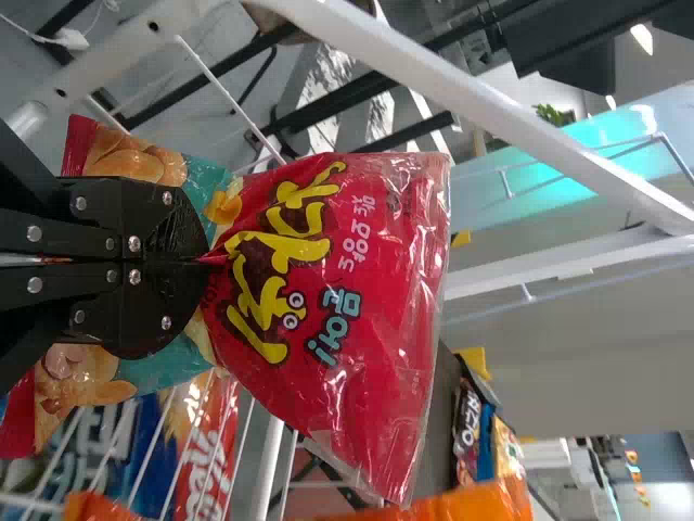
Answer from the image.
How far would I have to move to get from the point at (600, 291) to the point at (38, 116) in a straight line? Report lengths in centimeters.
158.3 cm
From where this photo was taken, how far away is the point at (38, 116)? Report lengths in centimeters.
23.4 cm
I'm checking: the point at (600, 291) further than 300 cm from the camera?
no
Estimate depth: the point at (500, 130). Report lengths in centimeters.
22.2 cm
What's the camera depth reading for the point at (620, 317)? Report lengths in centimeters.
137.5 cm
